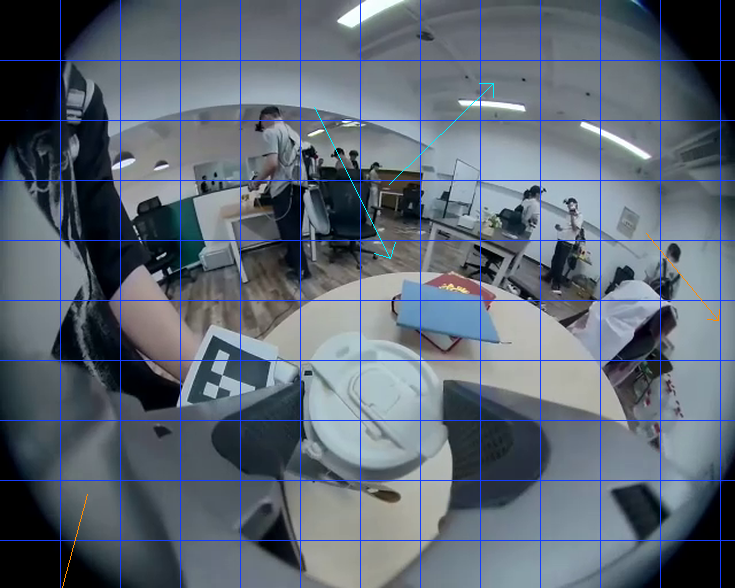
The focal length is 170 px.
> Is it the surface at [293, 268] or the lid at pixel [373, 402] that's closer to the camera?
the lid at pixel [373, 402]
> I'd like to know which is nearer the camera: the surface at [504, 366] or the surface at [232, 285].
the surface at [504, 366]
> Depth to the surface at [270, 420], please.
about 5.5 cm
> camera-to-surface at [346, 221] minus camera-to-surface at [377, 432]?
about 217.6 cm
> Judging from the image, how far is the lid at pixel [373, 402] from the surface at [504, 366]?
about 39.6 cm
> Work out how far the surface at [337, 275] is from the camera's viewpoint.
about 203.5 cm
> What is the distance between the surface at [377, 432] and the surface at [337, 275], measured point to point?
about 203.1 cm
